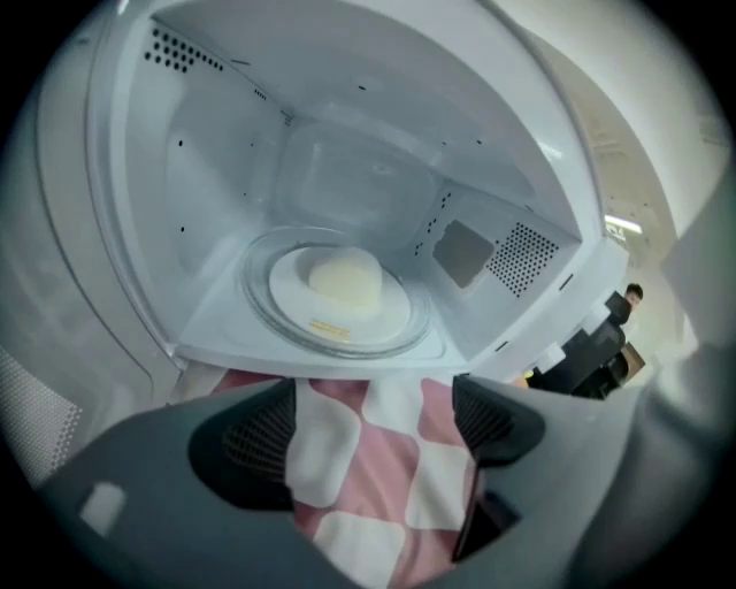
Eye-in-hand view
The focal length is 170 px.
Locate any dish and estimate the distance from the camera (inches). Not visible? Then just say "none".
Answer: (342,288), 6.6 inches
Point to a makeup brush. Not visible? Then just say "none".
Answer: none
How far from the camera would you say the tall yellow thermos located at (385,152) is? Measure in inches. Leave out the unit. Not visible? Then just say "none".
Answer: none
